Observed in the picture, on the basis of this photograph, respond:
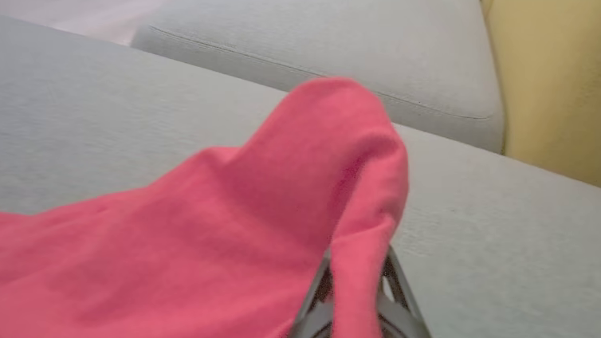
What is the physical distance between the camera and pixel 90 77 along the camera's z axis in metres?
0.347

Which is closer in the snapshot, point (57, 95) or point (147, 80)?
point (57, 95)

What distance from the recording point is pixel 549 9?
57.0cm

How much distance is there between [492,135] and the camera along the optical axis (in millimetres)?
531

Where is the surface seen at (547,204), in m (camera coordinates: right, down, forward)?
(0.196, 0.027, 0.290)

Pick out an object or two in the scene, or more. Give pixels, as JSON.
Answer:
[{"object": "garment", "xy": [122, 298]}]

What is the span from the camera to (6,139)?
0.866 feet

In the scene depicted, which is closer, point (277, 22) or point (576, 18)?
point (576, 18)

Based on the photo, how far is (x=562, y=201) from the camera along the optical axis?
0.302 meters

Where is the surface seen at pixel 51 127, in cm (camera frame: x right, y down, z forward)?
(-16.0, -2.6, 28.0)

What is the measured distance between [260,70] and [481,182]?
0.349 metres

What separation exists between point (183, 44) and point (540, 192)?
1.572 ft

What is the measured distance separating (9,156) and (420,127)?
0.429 metres

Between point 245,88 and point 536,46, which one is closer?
point 245,88

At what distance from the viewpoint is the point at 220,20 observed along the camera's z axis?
0.594 m

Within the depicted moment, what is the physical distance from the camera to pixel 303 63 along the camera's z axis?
0.548 metres

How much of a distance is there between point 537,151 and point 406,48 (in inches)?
9.46

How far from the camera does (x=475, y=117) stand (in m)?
0.524
